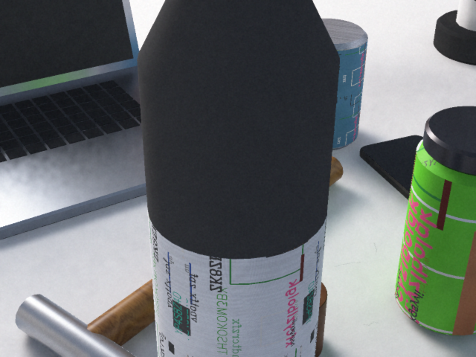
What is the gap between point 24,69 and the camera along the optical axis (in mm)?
796

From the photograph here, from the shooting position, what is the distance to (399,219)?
2.044 ft

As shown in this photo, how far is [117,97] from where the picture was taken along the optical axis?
78.7cm

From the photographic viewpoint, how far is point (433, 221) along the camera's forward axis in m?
0.463

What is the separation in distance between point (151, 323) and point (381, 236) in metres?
0.208

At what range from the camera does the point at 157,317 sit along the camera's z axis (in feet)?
1.259

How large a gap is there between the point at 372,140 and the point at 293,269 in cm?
41.8

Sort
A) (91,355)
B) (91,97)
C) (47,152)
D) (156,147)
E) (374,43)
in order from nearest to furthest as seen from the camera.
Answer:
(156,147), (91,355), (47,152), (91,97), (374,43)

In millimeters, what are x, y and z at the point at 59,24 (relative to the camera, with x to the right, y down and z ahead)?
(-194, -167, 807)

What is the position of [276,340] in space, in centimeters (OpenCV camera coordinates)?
(1.9, 7.8, 35.9)

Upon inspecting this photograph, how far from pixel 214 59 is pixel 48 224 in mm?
365

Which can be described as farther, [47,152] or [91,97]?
[91,97]

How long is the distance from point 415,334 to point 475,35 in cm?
49.6

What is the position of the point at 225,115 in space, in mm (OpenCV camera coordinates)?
(-5, -25, 290)

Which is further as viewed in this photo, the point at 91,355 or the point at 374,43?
the point at 374,43

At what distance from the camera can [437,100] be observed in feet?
2.670

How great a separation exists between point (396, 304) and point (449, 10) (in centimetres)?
65.4

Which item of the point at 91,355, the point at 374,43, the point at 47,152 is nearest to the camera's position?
the point at 91,355

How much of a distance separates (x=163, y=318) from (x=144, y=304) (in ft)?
0.415

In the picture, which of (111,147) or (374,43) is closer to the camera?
(111,147)

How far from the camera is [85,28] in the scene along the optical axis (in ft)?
2.696

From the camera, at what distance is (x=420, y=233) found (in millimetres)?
477

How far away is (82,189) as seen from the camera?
0.637 meters
